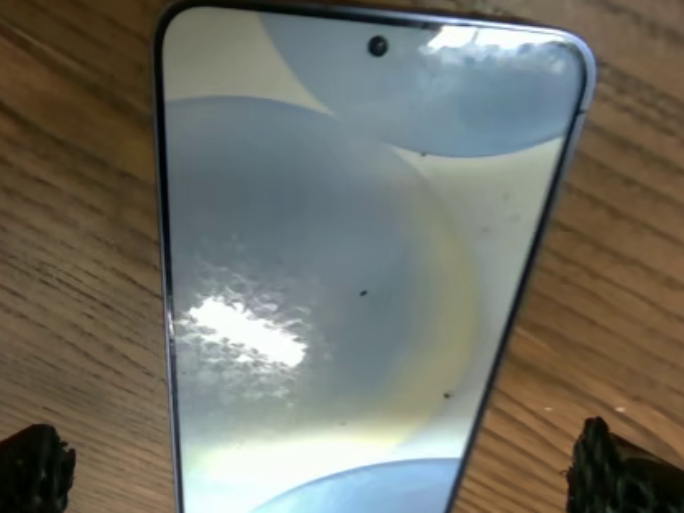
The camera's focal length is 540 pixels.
> gripper to the phone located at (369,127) move?? left right up down fwd back
In centimeters, please.
0.9 centimeters right; 5.2 centimeters up; 2.7 centimeters forward
